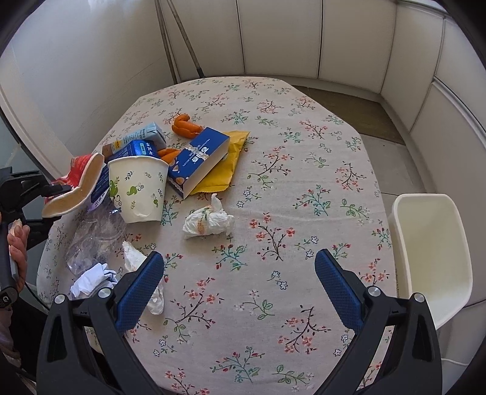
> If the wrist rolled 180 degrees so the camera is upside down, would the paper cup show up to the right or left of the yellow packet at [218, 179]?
right
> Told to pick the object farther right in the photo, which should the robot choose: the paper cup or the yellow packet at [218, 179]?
the yellow packet
